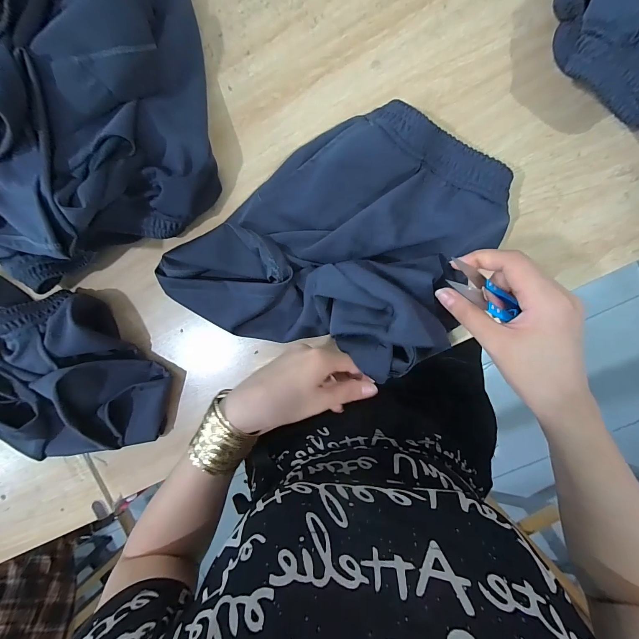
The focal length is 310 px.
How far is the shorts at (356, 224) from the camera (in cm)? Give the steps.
Edge pixels: (215, 226), (450, 346)
Actual size: about 28.9 cm
Size in the image = sqrt((450 - 215)^2 + (346 - 226)^2) = 264 px
Distance = focal length * actual size / size in the image = 310 * 28.9 / 264 = 33.9 cm
